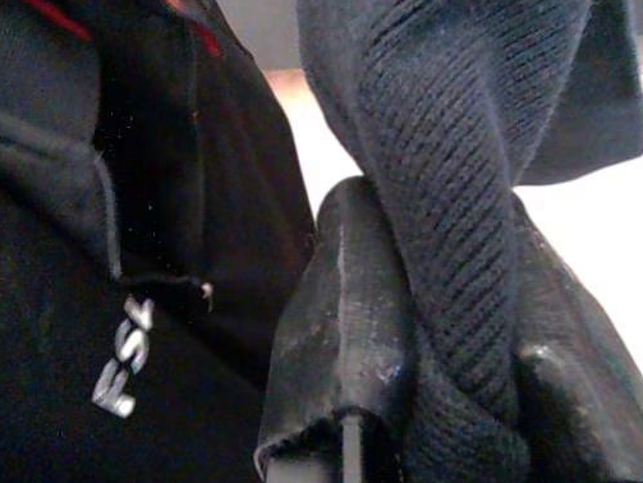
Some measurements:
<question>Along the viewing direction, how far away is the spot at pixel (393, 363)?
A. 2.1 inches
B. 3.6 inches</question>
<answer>A</answer>
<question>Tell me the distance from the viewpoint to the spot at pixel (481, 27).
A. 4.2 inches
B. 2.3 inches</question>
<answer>B</answer>
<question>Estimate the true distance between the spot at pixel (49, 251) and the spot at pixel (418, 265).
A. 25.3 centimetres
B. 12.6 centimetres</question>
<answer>B</answer>
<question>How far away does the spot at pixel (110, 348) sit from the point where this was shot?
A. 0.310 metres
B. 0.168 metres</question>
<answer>B</answer>
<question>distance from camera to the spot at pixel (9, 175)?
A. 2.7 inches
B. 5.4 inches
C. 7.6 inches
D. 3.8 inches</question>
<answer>B</answer>
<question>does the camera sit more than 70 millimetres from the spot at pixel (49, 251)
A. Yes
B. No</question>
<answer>A</answer>
